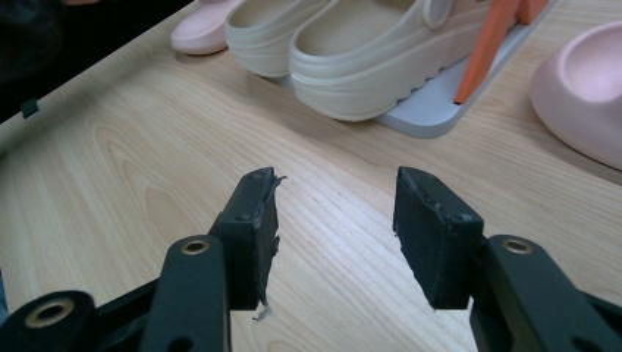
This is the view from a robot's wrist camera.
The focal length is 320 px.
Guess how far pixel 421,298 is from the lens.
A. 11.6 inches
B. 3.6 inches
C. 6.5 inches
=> C
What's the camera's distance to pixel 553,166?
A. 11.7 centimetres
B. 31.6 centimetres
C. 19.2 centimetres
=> C
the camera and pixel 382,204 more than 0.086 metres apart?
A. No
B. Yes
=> B
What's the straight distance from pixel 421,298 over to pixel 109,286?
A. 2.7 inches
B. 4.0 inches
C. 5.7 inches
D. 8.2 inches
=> D
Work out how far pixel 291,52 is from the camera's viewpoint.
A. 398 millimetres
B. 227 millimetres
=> B
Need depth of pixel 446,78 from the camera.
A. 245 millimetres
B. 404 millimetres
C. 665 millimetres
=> A
